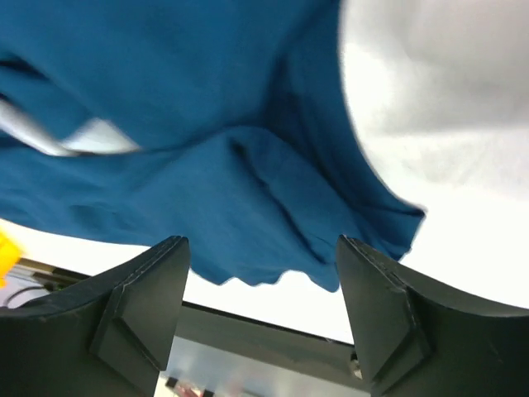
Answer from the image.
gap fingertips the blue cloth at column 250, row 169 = 52 mm
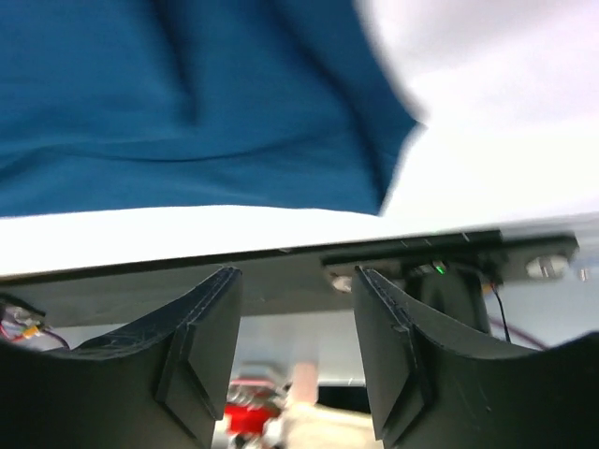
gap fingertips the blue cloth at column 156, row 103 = 109 mm
